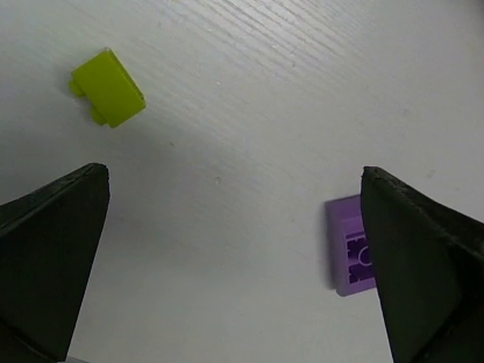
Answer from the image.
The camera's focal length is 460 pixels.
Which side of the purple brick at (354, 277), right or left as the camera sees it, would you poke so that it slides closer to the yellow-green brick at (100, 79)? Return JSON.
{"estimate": "right"}
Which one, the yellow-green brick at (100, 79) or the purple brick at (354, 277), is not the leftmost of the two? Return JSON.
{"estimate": "the purple brick"}
